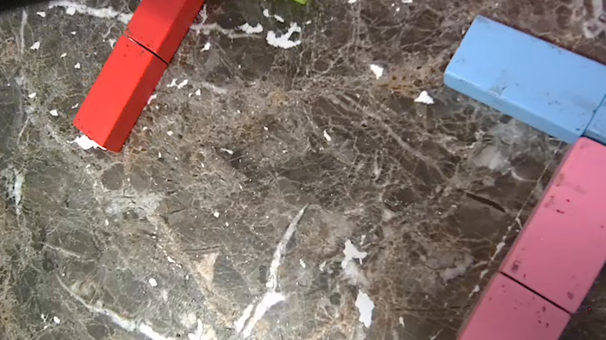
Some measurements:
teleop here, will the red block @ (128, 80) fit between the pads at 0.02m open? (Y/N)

N

